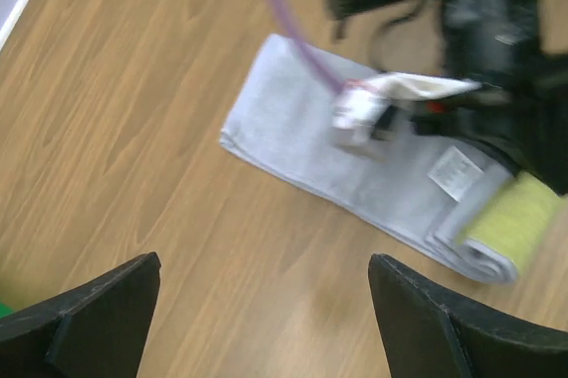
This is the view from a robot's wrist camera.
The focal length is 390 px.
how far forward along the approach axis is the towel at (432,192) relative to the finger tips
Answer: 13.4 cm from the fingertips.
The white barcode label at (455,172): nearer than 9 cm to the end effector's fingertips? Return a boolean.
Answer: False
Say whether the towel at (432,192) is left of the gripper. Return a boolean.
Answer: False
